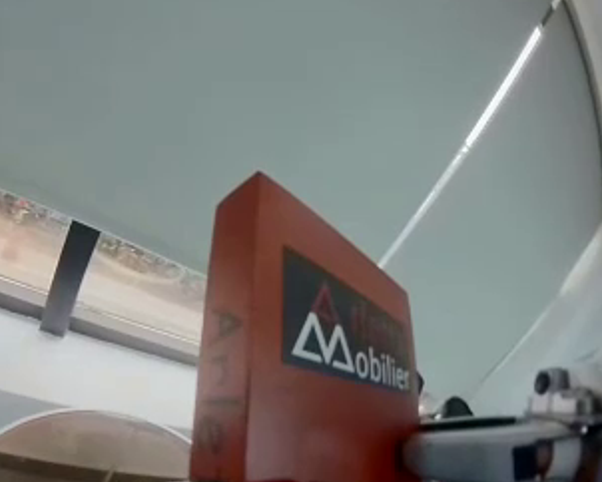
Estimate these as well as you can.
What's the 3D distance the book at (303, 407) to the surface at (198, 291) (cm)?
97.5
